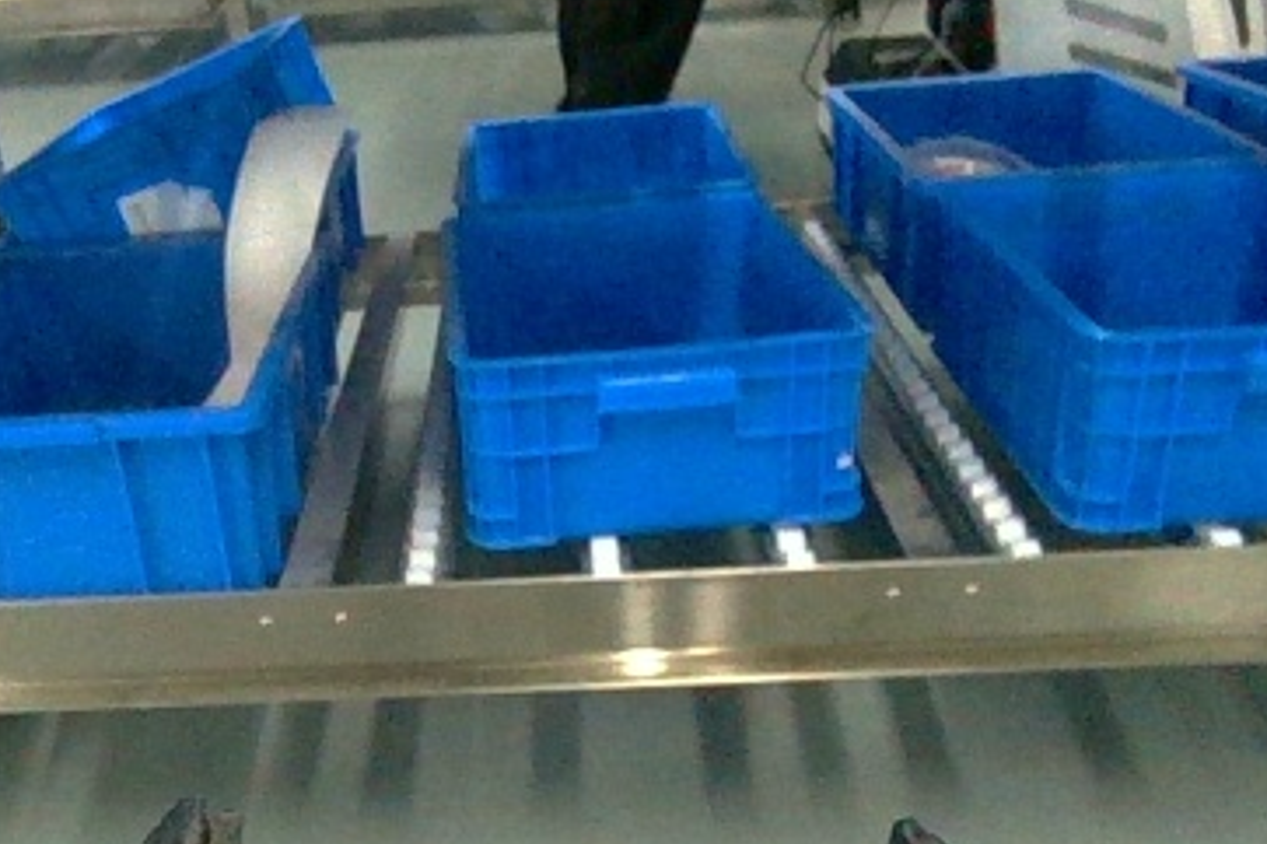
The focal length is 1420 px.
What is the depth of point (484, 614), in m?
1.069
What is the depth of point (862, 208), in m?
1.698
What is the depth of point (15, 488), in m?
1.056
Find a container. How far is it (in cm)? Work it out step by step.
Pixel: (687, 425)
Opposite edges: (455, 380), (867, 356)
Apparent span = √((867 - 455)² + (380 - 356)²) = 413 px
Real span ≈ 31.0 cm
Depth = focal length · real span / apparent span = 1420 · 31.0 / 413 = 106.6 cm
